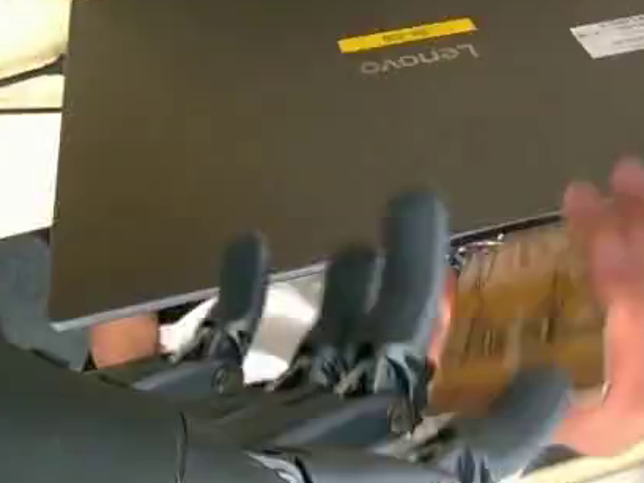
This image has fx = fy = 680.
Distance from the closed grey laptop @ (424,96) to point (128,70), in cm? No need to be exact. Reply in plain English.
A straight line from point (128,70) to the closed grey laptop @ (424,96) would be 16 cm long.
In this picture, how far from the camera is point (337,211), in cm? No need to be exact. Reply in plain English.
Point (337,211) has a depth from the camera of 30 cm.
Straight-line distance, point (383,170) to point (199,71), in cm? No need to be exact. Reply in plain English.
The distance separating point (383,170) and point (199,71) is roughly 13 cm.
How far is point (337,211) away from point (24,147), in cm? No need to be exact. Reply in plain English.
The actual distance between point (337,211) and point (24,147) is close to 32 cm.
